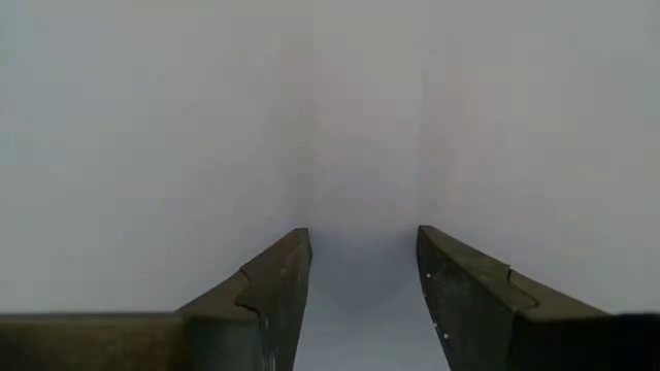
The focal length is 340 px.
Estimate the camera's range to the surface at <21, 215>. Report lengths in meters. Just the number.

0.107

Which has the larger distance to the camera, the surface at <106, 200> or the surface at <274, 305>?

surface at <106, 200>

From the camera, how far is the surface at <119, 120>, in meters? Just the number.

0.110

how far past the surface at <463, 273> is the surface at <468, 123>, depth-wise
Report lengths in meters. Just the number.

0.035

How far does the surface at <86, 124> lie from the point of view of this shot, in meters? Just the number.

0.109

